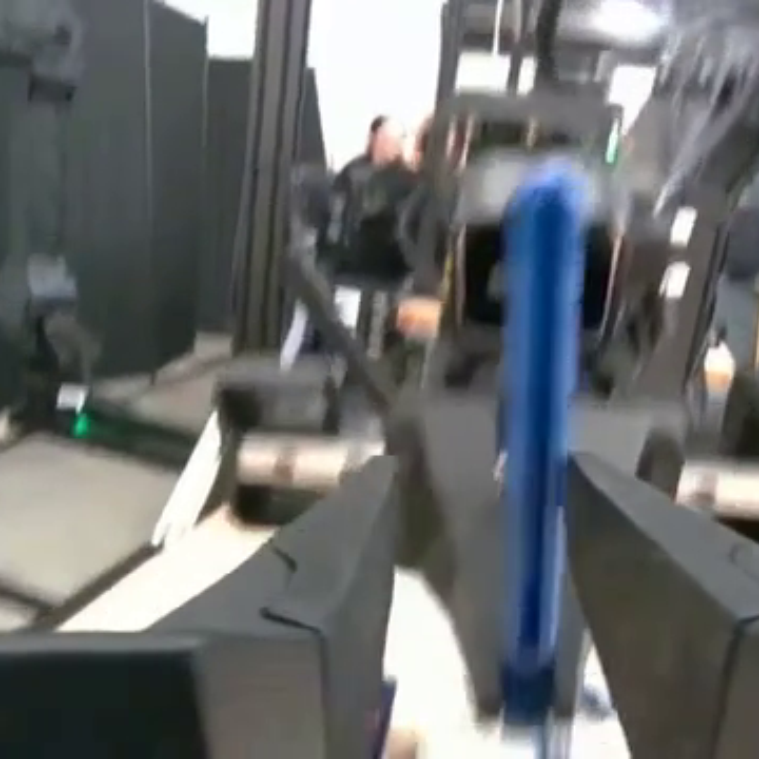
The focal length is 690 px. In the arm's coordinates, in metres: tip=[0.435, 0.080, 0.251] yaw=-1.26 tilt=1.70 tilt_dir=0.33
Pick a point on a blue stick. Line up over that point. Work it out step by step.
Blue stick: at (547, 201)
Where the gripper would land: (494, 490)
Gap right in the image ≈ 0.001 m
Gap up in the image ≈ -0.008 m (as if seen from straight overhead; perspective puts the point's pixel above the landing spot)
Image right, in the arm's axes = (cos(yaw), sin(yaw)) = (cos(-1.26), sin(-1.26)) = (0.306, -0.952)
Image up, in the arm's axes = (-sin(yaw), cos(yaw)) = (0.952, 0.306)
Move = gap right × image right + gap up × image up = 0.001 × (0.306, -0.952) + (-0.008) × (0.952, 0.306) = (-0.007, -0.003) m
Target = tip + move = (0.435, 0.080) + (-0.007, -0.003) = (0.428, 0.077) m
Distance to move = √((-0.007)² + (-0.003)²) = 0.008 m
Lined up before the move (within 0.02 m)? 0.008 < 0.02, so yes
